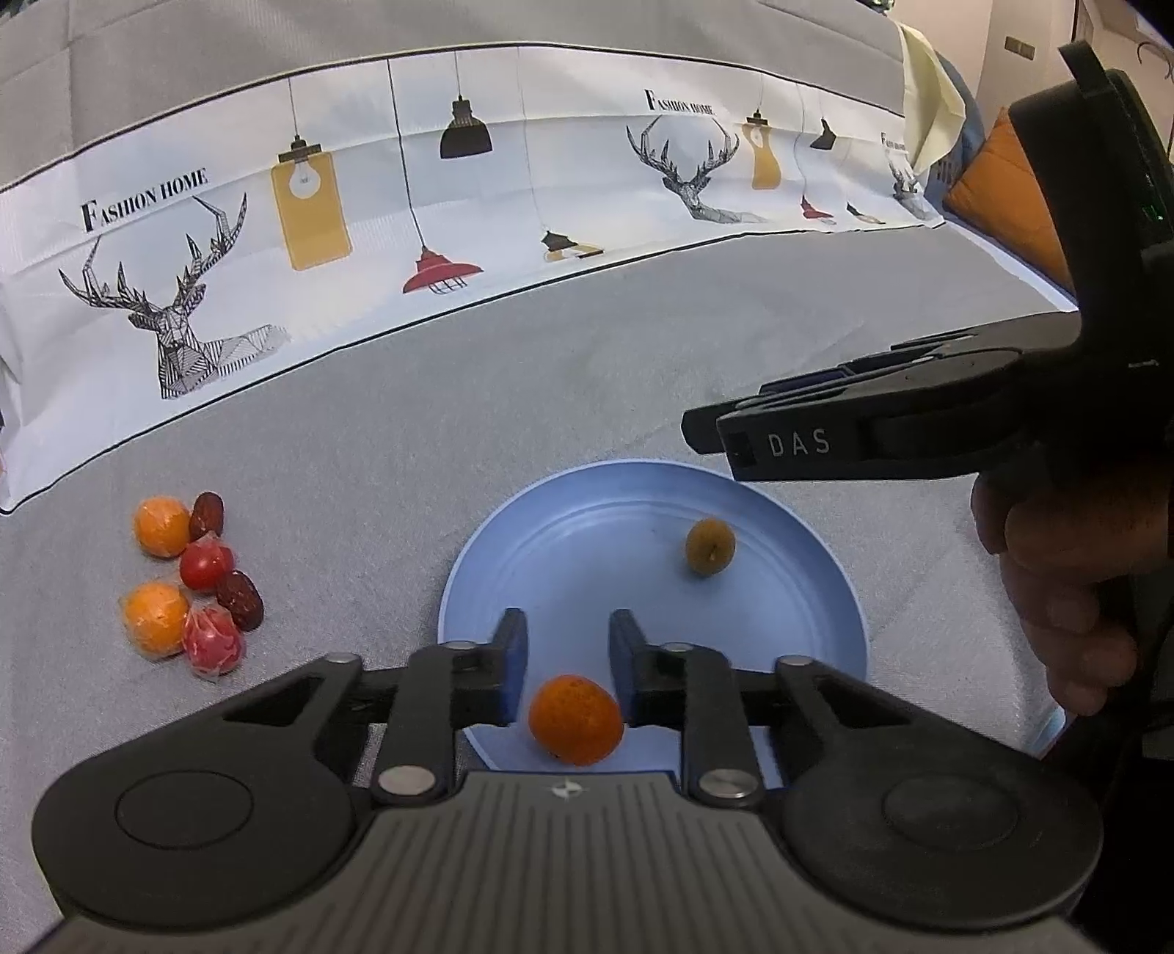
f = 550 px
Reading the image from its top edge downward, does the small yellow-brown fruit near x=710, y=544 come before the orange fruit near x=575, y=719?
yes
After spinning the image a full circle, would the blue plate near x=806, y=624 lie right or left of centre?
right
